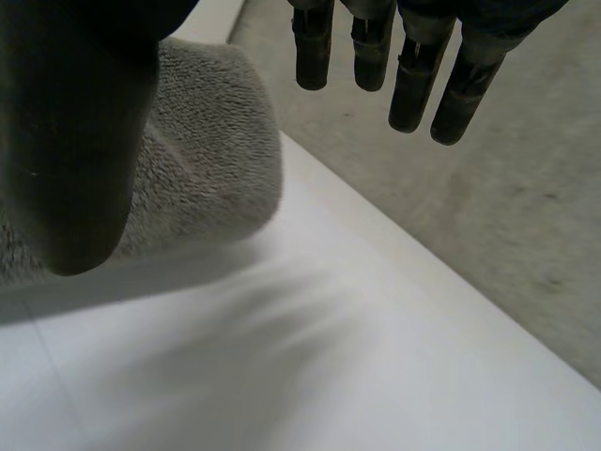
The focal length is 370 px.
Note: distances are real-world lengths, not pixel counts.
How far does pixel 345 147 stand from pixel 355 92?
3.88 inches

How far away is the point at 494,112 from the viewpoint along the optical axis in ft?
1.774

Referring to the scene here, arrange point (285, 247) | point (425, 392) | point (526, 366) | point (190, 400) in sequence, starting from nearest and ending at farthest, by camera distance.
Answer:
point (190, 400) < point (425, 392) < point (285, 247) < point (526, 366)

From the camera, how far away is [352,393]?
241 millimetres

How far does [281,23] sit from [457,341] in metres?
0.683

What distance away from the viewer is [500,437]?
28.1cm

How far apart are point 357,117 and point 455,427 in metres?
0.527

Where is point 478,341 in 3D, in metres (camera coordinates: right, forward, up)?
(0.200, 0.406, -0.132)

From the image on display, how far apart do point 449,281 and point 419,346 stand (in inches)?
8.85

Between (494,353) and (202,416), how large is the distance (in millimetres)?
345

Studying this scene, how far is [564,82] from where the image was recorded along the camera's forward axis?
49.0 centimetres

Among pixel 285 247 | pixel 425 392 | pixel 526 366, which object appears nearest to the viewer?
pixel 425 392

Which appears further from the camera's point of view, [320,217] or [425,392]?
[320,217]

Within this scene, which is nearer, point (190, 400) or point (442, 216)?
point (190, 400)

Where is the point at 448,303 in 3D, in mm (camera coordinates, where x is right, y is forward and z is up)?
(185, 452, -100)

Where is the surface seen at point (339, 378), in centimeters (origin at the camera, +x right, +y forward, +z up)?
(2.8, 24.6, -10.4)

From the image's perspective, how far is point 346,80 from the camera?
2.227 feet

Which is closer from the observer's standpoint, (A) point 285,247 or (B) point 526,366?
(A) point 285,247

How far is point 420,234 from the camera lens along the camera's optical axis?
0.614 m

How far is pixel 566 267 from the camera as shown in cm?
49.9

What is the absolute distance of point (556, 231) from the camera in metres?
0.503

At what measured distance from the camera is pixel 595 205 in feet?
1.567

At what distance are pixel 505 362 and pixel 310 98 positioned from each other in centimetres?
55.0
